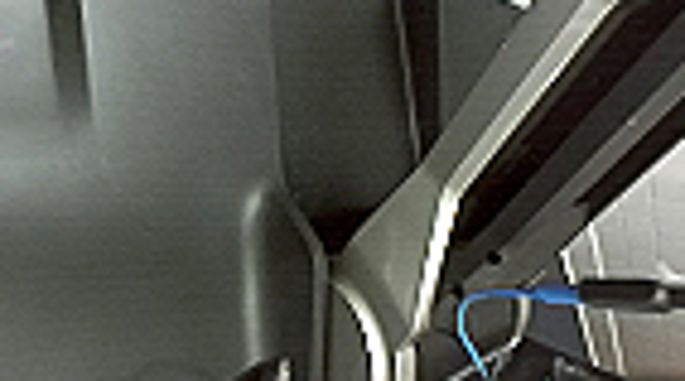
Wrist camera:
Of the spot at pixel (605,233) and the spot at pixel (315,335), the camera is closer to the spot at pixel (315,335).
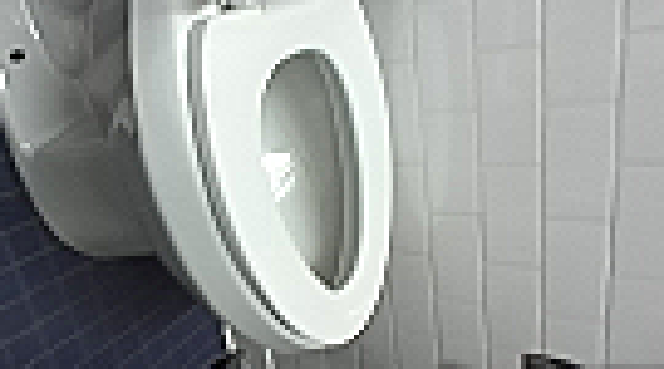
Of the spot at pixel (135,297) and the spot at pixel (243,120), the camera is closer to the spot at pixel (243,120).
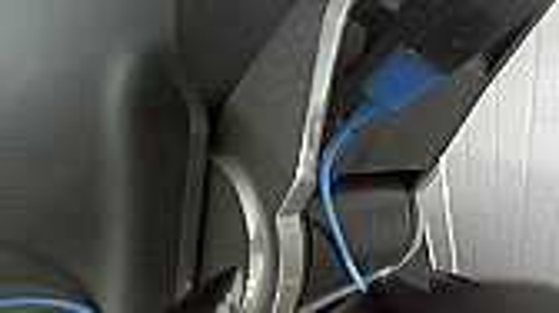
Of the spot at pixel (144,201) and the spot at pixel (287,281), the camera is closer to the spot at pixel (287,281).
